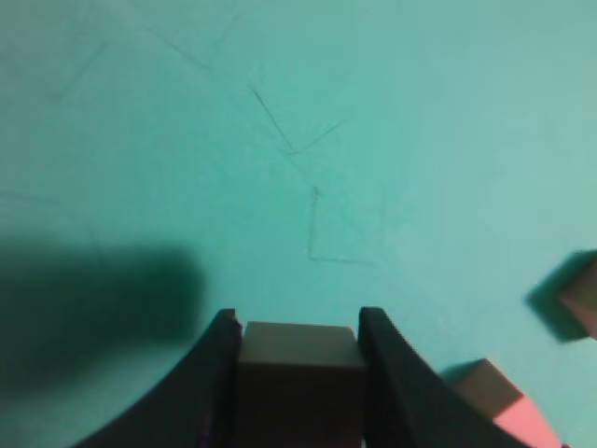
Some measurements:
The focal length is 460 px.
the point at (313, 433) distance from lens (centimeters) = 9.8
